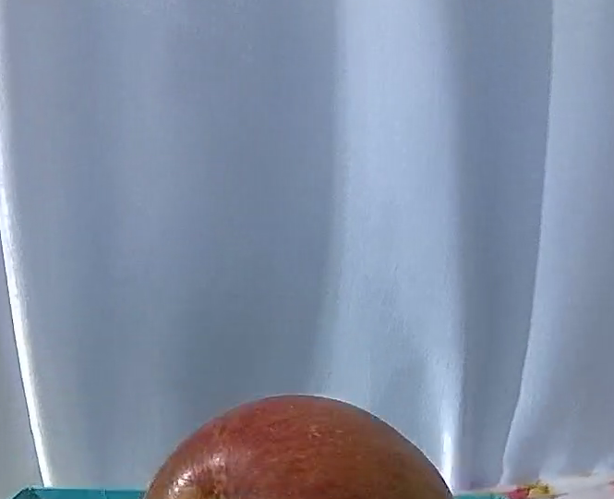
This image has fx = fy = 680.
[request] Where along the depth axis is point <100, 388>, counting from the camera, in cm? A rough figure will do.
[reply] 44cm.
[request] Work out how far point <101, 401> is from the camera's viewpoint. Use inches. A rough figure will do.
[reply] 18in.
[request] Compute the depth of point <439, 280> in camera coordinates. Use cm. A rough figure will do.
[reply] 44cm.
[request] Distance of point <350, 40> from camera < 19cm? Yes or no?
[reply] No.
